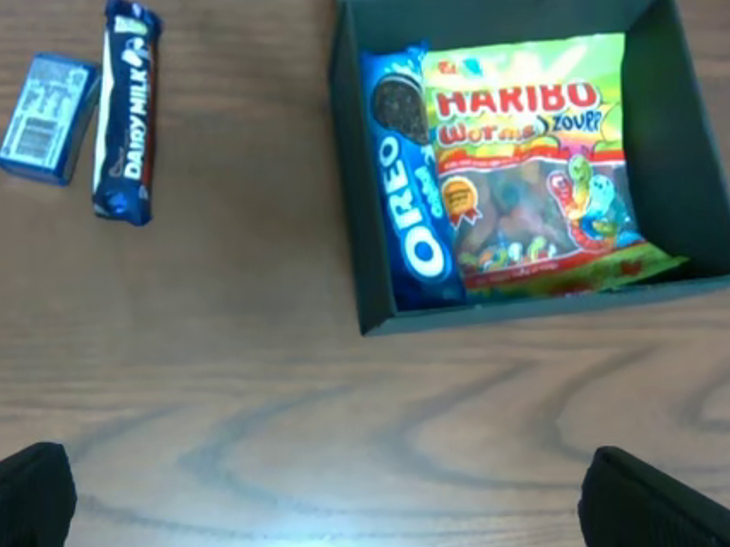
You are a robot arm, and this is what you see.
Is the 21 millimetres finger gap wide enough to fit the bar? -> no
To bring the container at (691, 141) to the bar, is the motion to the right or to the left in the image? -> left
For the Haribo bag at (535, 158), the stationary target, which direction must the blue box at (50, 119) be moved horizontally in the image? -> right
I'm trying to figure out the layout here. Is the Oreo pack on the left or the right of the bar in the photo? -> right
